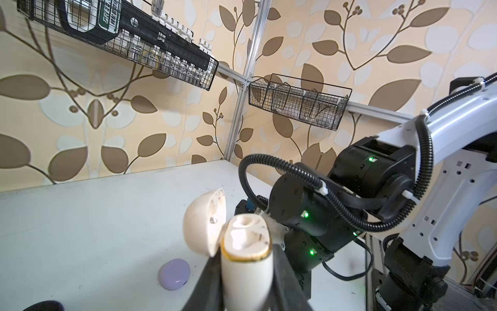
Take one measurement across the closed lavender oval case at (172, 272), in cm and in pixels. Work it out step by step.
Actual span ≈ 5.0 cm
Edges: (164, 264), (184, 283)
Span in the image = √((184 − 164)² + (283 − 264)²) = 28 px
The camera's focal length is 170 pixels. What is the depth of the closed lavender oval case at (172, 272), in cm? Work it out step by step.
Distance from the camera = focal length × actual span / span in the image = 170 × 5.0 / 28 = 30.4 cm
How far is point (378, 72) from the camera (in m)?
0.620
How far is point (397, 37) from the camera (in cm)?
58.9
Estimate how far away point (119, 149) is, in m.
0.558
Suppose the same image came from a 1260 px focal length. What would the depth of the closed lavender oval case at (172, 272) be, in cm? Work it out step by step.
Distance from the camera = focal length × actual span / span in the image = 1260 × 5.0 / 28 = 225.0 cm
